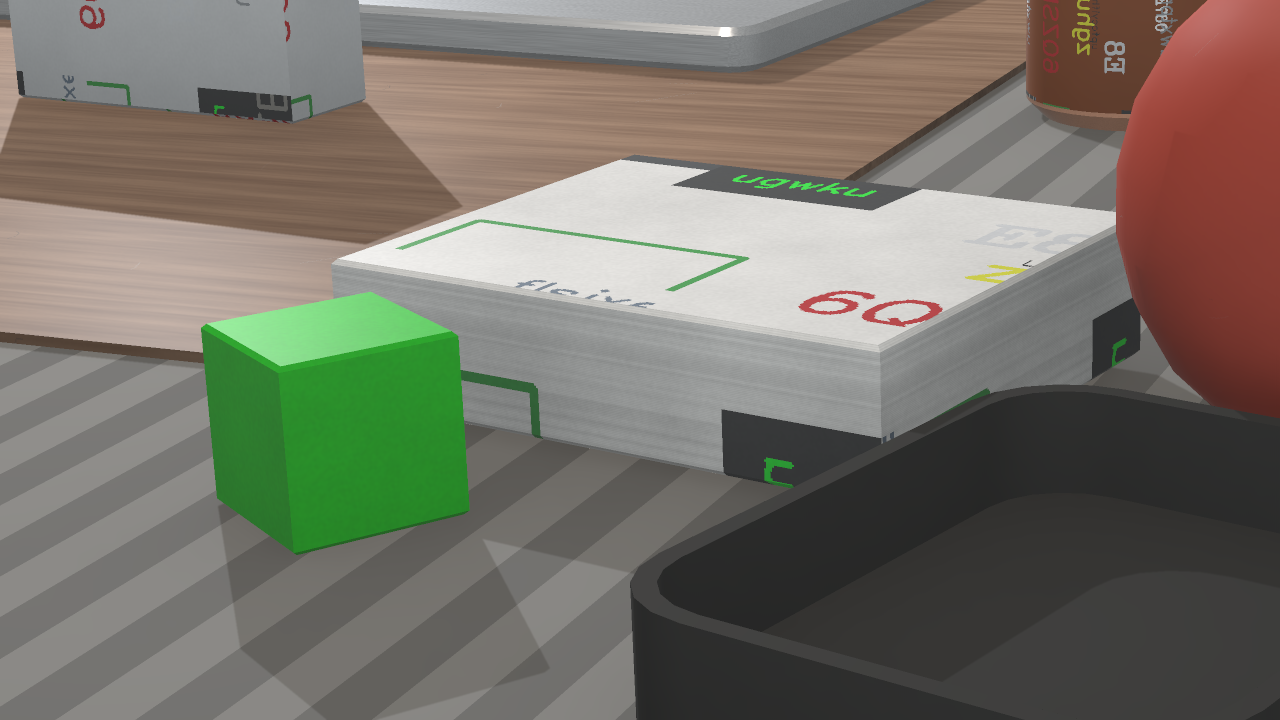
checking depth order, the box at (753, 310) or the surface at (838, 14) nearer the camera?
the box at (753, 310)

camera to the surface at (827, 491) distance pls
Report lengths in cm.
34.5 cm

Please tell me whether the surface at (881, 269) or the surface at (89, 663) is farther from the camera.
the surface at (881, 269)

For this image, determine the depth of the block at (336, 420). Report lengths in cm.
37.7 cm

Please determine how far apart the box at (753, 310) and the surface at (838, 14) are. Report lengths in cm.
34.8 cm

